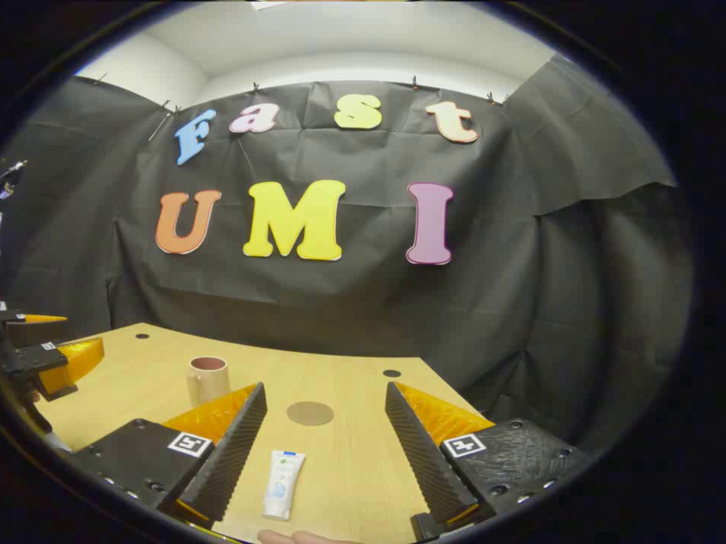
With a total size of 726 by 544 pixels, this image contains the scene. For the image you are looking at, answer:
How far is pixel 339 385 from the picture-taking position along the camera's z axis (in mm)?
528

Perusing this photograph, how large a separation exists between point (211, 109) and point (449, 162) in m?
1.280

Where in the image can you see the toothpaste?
(283, 474)

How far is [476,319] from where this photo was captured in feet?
2.467

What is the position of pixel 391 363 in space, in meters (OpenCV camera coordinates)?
(0.096, 0.322, 0.712)

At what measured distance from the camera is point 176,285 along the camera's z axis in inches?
30.33

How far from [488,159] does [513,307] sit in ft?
2.100

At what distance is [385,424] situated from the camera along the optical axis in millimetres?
377

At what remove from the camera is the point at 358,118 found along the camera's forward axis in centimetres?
84.8

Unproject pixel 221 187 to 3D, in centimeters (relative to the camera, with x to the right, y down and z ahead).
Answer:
(-57.0, -40.7, 82.6)

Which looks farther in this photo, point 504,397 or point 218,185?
point 218,185

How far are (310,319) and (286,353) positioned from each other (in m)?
0.158

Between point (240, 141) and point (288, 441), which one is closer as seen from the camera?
point (288, 441)

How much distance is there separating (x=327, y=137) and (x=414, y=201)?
1.554 feet

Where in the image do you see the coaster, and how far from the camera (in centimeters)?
(310, 413), 38.9 centimeters

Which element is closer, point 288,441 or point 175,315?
point 288,441

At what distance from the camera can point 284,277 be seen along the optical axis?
0.801 metres

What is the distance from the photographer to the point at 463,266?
30.35 inches

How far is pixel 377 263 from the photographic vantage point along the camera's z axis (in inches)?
31.04
